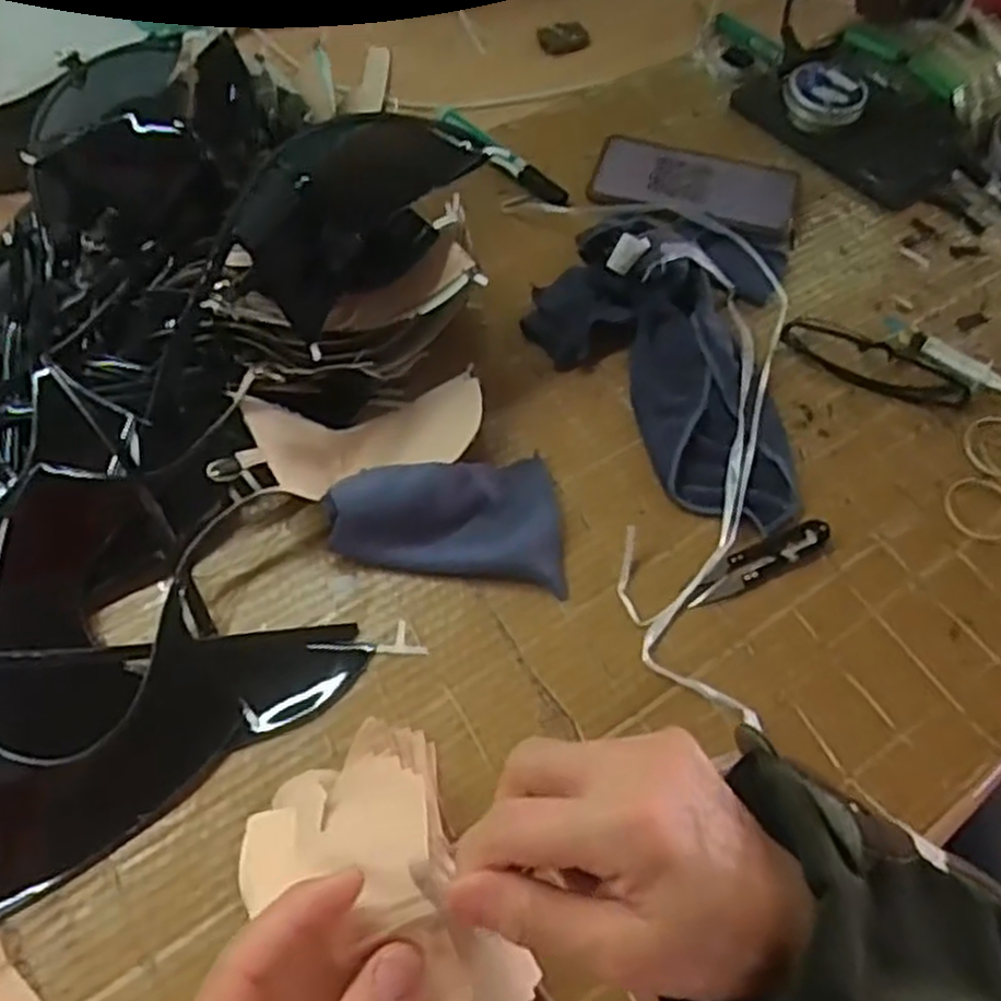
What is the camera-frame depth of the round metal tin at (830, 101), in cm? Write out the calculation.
Opposite edges: (781, 95), (870, 95)
Physical span across the line of sight ~ 7.7 cm
Span in pixels = 870 - 781 = 89 px
Focal length ~ 840 px
Depth = focal length * physical span / span in pixels = 840 * 7.7 / 89 = 72.7 cm
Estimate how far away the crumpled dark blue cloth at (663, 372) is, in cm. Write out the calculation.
Opposite edges: (567, 268), (793, 520)
Physical span across the line of sight ~ 23.4 cm
Span in pixels = sqrt((793 - 567)**2 + (520 - 268)**2) = 338 px
Depth = focal length * physical span / span in pixels = 840 * 23.4 / 338 = 58.2 cm
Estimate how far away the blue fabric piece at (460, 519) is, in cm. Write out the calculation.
Opposite edges: (328, 542), (563, 526)
Physical span across the line of sight ~ 14.3 cm
Span in pixels = sqrt((563 - 328)**2 + (542 - 526)**2) = 236 px
Depth = focal length * physical span / span in pixels = 840 * 14.3 / 236 = 50.9 cm
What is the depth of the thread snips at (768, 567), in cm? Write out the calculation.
Opposite edges: (694, 594), (830, 528)
Physical span across the line of sight ~ 9.5 cm
Span in pixels = sqrt((830 - 694)**2 + (594 - 528)**2) = 151 px
Depth = focal length * physical span / span in pixels = 840 * 9.5 / 151 = 52.8 cm
